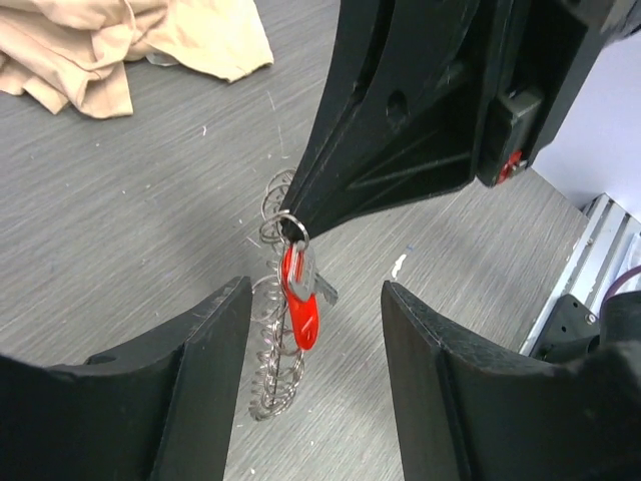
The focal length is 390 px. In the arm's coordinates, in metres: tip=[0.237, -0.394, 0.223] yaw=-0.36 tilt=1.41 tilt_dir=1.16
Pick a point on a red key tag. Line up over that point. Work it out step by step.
Red key tag: at (303, 313)
Going straight down, the gripper lands at: (303, 302)
Gap right in the image: about 0.001 m
Gap up in the image: about -0.003 m
Image right, in the arm's axes = (cos(yaw), sin(yaw)) = (cos(-0.36), sin(-0.36)) = (0.936, -0.352)
Image up, in the arm's axes = (-sin(yaw), cos(yaw)) = (0.352, 0.936)
Move = gap right * image right + gap up * image up = 0.001 * (0.936, -0.352) + (-0.003) * (0.352, 0.936) = (0.000, -0.003) m
Goal = tip + move = (0.237, -0.394) + (0.000, -0.003) = (0.237, -0.397) m
Distance to move = sqrt(0.000^2 + (-0.003)^2) = 0.003 m
Lined up to begin with (within 0.02 m)? 0.003 < 0.02, so yes
